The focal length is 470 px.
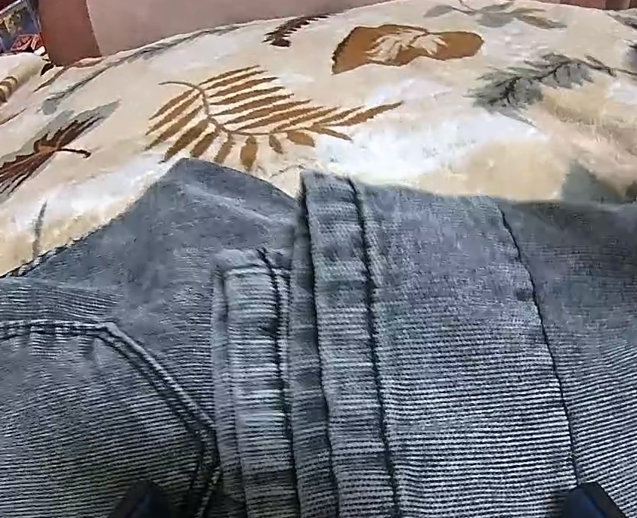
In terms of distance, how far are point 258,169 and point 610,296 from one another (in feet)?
0.558

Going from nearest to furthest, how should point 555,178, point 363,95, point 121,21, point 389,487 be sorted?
1. point 389,487
2. point 555,178
3. point 363,95
4. point 121,21

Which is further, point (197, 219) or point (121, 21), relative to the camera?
point (121, 21)

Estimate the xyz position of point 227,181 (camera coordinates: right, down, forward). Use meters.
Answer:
(-0.036, -0.032, 0.182)

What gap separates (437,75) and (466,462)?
0.276 m

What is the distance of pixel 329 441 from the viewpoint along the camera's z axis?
0.104 metres

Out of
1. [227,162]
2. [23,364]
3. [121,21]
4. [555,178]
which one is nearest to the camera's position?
[23,364]

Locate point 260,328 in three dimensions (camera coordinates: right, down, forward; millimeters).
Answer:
(-16, 19, 127)

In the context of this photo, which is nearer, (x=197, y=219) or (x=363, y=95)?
(x=197, y=219)

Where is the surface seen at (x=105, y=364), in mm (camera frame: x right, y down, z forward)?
(-65, 29, 126)

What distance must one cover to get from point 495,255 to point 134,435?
116 millimetres

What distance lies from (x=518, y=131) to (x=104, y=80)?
0.363 metres

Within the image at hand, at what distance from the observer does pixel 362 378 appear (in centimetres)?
11.2

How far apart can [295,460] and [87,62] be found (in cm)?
55.2

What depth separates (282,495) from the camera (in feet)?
0.323

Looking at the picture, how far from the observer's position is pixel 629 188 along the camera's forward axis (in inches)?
7.80

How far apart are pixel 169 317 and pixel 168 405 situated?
0.029 metres

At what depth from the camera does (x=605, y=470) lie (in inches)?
3.55

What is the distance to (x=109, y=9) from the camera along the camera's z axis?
49.5 centimetres

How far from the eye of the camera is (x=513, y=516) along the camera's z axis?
86 millimetres

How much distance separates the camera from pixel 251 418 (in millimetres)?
112

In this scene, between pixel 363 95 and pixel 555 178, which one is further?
pixel 363 95

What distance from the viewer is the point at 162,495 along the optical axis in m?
0.096
